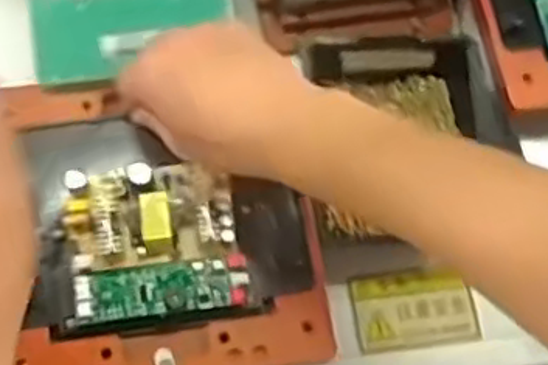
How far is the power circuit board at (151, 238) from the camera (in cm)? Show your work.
Opposite edges: (40, 296), (263, 296)
Actual size ≈ 13.4 cm
Apparent size = 263 − 40 = 223 px
Focal length ≈ 870 px
Depth = focal length × actual size / apparent size = 870 × 13.4 / 223 = 52.3 cm
